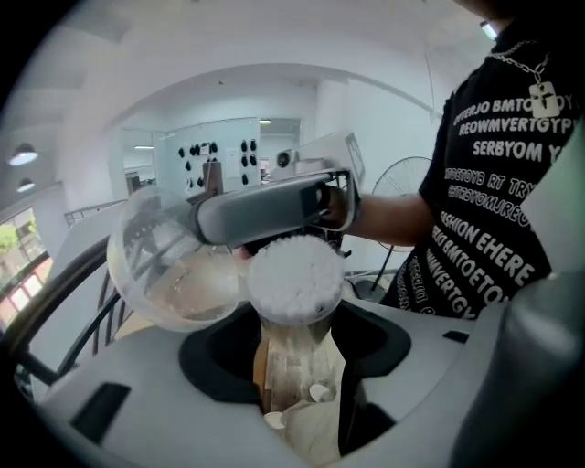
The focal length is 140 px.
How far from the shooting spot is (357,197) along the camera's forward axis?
123 millimetres

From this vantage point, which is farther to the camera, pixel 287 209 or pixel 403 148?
pixel 403 148

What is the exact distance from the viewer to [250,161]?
9.044 ft

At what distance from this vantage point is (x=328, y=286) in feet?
0.206

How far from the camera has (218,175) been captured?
3.959 ft

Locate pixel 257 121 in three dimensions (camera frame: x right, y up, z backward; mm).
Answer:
(-760, 2368, -2392)

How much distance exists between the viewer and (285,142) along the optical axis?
422.1cm

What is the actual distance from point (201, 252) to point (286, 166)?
2.805 ft

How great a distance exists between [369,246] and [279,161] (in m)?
1.668

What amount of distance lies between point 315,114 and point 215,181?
102.66 inches

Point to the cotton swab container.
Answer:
(288, 385)

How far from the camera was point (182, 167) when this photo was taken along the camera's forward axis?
8.725 feet

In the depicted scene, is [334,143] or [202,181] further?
[202,181]

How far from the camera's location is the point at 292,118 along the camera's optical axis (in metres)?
2.390

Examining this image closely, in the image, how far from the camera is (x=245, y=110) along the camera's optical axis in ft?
7.364

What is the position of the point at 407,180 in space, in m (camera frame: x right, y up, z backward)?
(1.049, 0.487, -1.016)

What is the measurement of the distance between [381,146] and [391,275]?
1654 millimetres

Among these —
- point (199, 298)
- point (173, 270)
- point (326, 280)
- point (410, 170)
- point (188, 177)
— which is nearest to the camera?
point (326, 280)
